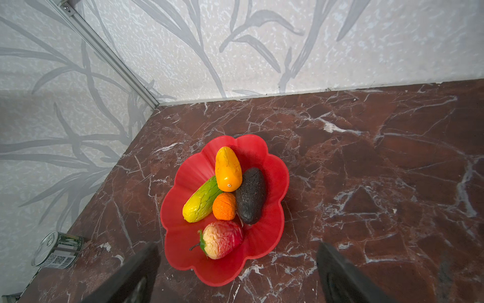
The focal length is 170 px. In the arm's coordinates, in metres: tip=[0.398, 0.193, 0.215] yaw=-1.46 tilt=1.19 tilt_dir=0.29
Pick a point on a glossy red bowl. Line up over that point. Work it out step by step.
Glossy red bowl: pixel (183, 180)
Where the gripper would land: (293, 281)
Gap right in the image ≈ -0.196 m
Gap up in the image ≈ 0.176 m
Image right, in the arm's axes = (cos(yaw), sin(yaw)) = (cos(-1.46), sin(-1.46)) = (0.111, -0.994)
Image up, in the arm's axes = (-sin(yaw), cos(yaw)) = (0.994, 0.111)
Move = gap right × image right + gap up × image up = -0.196 × (0.111, -0.994) + 0.176 × (0.994, 0.111) = (0.153, 0.214) m
New position = tip + move = (0.398, 0.193) + (0.153, 0.214) = (0.551, 0.407) m
Length of the move = √(0.153² + 0.214²) = 0.263 m
Already lined up (within 0.02 m)? 0.263 ≥ 0.02, so no
